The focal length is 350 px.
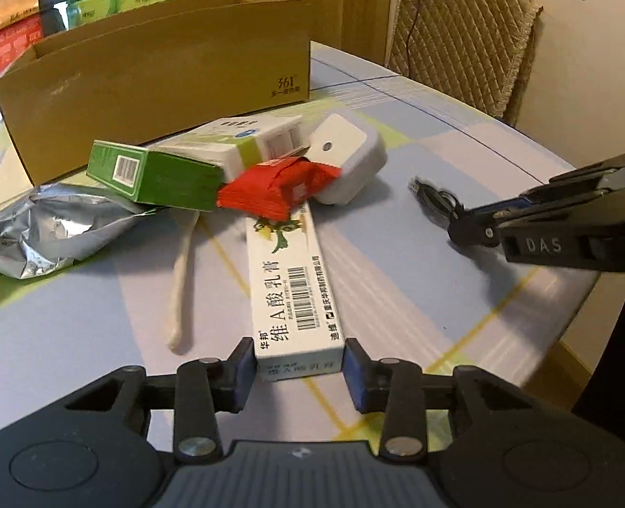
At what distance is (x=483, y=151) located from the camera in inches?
12.86

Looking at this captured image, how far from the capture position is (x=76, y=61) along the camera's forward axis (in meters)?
0.226

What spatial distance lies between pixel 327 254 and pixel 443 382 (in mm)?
134

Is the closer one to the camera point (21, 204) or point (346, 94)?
point (21, 204)

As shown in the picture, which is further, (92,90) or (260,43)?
(260,43)

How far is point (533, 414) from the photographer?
62 mm

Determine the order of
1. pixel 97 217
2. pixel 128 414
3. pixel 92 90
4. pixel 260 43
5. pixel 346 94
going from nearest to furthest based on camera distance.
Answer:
pixel 128 414
pixel 97 217
pixel 92 90
pixel 260 43
pixel 346 94

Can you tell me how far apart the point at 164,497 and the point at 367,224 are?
215mm

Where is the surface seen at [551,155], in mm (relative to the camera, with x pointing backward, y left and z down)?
(-335, -283, -116)

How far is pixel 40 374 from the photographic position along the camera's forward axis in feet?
0.483

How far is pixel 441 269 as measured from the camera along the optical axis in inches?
8.37

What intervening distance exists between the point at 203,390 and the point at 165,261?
14.9 centimetres

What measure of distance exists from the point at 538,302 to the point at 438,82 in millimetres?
840

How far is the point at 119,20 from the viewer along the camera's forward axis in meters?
0.359

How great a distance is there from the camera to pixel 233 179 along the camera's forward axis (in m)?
0.213

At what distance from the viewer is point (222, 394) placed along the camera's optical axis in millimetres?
96

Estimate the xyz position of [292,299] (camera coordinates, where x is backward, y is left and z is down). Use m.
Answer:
(-0.155, 0.009, 0.020)

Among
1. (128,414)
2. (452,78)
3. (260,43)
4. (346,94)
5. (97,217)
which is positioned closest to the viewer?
(128,414)

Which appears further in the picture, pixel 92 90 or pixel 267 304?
pixel 92 90

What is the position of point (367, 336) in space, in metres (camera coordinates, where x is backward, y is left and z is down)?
(-0.178, -0.028, 0.043)

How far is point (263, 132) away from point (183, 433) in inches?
7.74

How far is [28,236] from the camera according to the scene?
0.176 metres

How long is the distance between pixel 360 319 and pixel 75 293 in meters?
0.178
